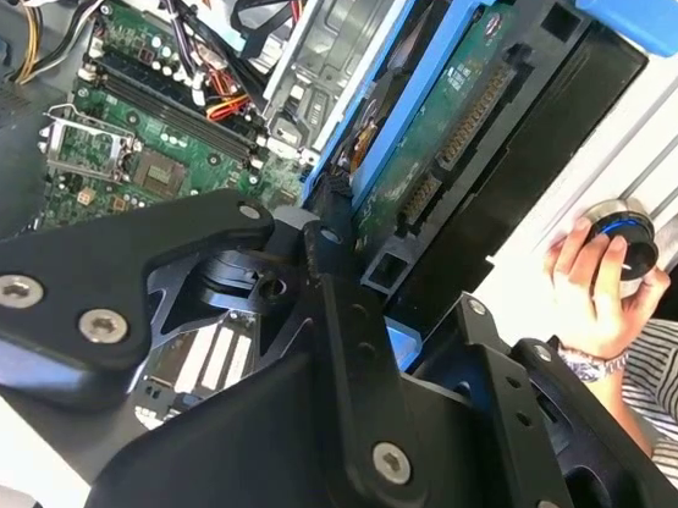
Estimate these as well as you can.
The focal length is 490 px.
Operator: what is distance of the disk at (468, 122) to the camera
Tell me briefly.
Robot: 10.7 cm or so.
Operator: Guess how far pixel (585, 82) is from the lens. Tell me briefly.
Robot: Roughly 9.7 cm.
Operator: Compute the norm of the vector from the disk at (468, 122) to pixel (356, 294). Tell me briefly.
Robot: Roughly 4.6 cm.
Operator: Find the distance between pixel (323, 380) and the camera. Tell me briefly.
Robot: Somewhere near 7.5 cm.
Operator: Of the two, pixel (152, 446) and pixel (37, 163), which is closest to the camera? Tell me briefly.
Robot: Pixel (152, 446) is the nearer one.
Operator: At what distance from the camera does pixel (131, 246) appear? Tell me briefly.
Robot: I'd say 8.2 cm.
